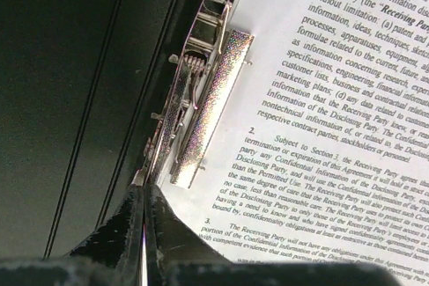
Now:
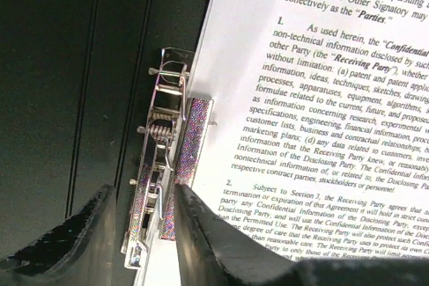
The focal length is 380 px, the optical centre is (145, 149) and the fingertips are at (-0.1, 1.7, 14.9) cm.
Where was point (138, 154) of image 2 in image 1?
[164, 86]
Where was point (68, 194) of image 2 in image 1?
[80, 124]
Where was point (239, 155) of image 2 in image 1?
[267, 101]
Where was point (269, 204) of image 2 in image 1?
[287, 159]
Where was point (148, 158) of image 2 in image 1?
[178, 91]
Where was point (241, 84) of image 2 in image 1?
[284, 24]
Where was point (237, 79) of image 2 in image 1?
[280, 17]
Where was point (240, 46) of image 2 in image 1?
out of view
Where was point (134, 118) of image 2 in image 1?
[166, 45]
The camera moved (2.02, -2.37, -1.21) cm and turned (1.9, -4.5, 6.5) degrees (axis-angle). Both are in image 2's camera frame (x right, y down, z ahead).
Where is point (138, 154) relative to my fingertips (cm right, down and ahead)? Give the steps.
Match in image 1: (164, 86)
Lens distortion: small
Corrected for the turn = (164, 86) rotated by (-1.9, 4.5, -6.5) degrees = (187, 95)
Shift in y = 95 - 154 = -59 px
Pixels from centre = 95 - 149 = -54 px
Depth = (focal length * move down - pixels from centre * move ahead) / shift = (380 * (-2.37) - (-54) * (-1.21)) / (-59) = (-900.6 - 65.34) / (-59) = -965.94 / (-59) = 16.4 cm
Right of the camera = (x - centre x) * depth / focal length = (138 - 145) * 16.4 / 380 = -0.3 cm
Down from the camera = (y - centre y) * depth / focal length = (154 - 149) * 16.4 / 380 = 0.2 cm
From the fingertips = (right, down, depth) - fingertips = (-0.3, 0.2, 16.4) - (-0.1, 1.7, 14.9) = (-0.2, -1.5, 1.5) cm
Between the fingers? no
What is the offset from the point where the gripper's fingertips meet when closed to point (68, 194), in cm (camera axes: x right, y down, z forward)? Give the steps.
Match in image 1: (80, 124)
Lens distortion: small
Corrected for the turn = (80, 124) rotated by (-1.9, 4.5, -6.5) degrees = (109, 143)
Shift in y = 143 - 194 = -51 px
Pixels from centre = 143 - 149 = -6 px
Depth = (focal length * move down - pixels from centre * move ahead) / shift = (380 * (-2.37) - (-6) * (-1.21)) / (-51) = (-900.6 - 7.26) / (-51) = -907.86 / (-51) = 17.8 cm
Right of the camera = (x - centre x) * depth / focal length = (68 - 145) * 17.8 / 380 = -3.6 cm
Down from the camera = (y - centre y) * depth / focal length = (194 - 149) * 17.8 / 380 = 2.1 cm
From the fingertips = (right, down, depth) - fingertips = (-3.6, 2.1, 17.8) - (-0.1, 1.7, 14.9) = (-3.5, 0.4, 2.9) cm
Between the fingers? no
